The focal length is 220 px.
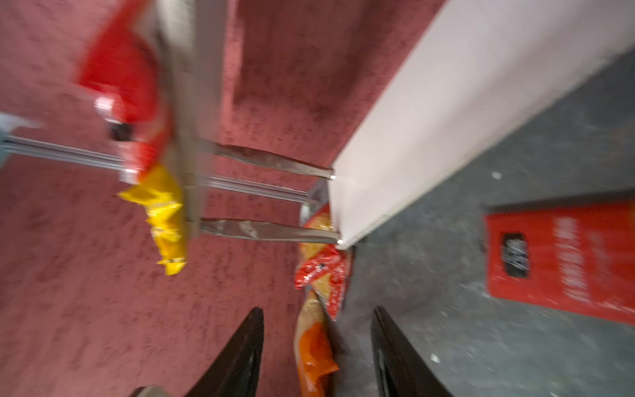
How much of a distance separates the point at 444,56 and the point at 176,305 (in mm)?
853

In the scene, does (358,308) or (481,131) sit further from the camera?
(358,308)

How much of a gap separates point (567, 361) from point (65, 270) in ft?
3.28

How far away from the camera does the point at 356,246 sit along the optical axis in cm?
53.1

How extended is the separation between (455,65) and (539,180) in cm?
15.2

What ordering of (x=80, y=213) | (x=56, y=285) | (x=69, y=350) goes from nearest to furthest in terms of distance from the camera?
(x=69, y=350) → (x=56, y=285) → (x=80, y=213)

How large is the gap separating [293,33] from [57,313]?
86.2 centimetres

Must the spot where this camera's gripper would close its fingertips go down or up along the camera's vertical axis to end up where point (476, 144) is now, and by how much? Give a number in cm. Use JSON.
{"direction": "up", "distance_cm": 9.8}

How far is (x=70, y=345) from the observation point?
0.56 metres

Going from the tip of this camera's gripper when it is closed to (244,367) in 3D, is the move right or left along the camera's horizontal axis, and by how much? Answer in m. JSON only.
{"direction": "left", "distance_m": 0.022}

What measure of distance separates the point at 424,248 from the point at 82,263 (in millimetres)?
884

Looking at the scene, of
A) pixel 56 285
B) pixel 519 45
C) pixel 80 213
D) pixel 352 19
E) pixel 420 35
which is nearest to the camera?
pixel 519 45

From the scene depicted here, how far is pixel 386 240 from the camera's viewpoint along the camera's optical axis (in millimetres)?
436

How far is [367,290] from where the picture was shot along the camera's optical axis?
46.6 cm

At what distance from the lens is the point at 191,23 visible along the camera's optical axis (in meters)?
0.13

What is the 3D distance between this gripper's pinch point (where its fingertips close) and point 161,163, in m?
0.16

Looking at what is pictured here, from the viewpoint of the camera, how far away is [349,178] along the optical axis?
47.8 centimetres

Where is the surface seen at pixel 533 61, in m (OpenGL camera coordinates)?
(0.195, 0.110, -0.198)

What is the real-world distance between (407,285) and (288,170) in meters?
0.32

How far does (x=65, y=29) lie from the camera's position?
40.8cm

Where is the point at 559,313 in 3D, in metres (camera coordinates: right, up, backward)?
(0.228, -0.104, -0.206)

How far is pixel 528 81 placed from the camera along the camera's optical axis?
0.20 metres

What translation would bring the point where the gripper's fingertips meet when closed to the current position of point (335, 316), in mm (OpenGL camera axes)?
(54, -223, -436)

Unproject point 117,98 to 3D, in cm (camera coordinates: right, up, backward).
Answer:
(-10.3, 4.6, -11.7)

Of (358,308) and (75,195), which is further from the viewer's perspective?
(75,195)

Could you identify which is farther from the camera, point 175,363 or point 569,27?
point 175,363

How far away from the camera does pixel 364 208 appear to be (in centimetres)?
40.7
